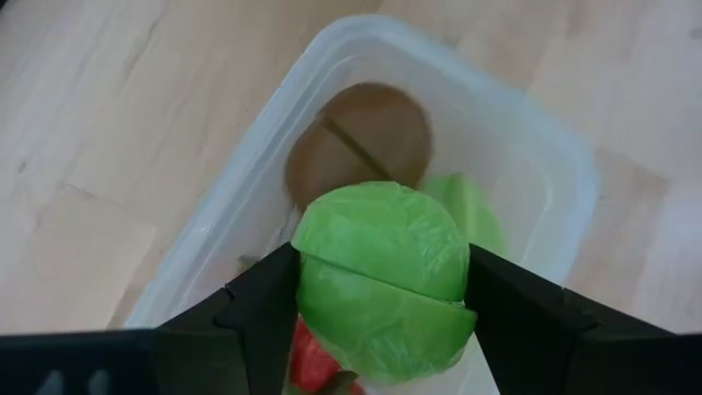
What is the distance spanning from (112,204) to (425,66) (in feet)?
0.49

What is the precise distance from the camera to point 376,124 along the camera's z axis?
13.3 centimetres

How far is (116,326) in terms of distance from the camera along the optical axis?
0.510 ft

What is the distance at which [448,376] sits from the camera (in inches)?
6.65

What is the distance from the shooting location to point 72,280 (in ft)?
0.51

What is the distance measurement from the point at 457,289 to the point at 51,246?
6.85 inches

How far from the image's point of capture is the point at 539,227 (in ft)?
0.60

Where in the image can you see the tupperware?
[548, 177]

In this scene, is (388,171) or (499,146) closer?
(388,171)

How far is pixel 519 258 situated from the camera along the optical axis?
0.592 ft

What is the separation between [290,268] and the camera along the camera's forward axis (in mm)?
88

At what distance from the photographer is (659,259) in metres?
0.19

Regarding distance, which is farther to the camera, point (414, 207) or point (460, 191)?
point (460, 191)

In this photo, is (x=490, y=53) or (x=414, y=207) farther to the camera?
(x=490, y=53)

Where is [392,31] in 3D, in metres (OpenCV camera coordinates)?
(0.014, -0.063, 0.130)

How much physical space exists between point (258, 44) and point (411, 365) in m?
0.16

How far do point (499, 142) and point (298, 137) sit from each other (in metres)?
0.11

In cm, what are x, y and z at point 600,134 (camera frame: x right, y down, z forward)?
(13.7, -3.7, 19.5)
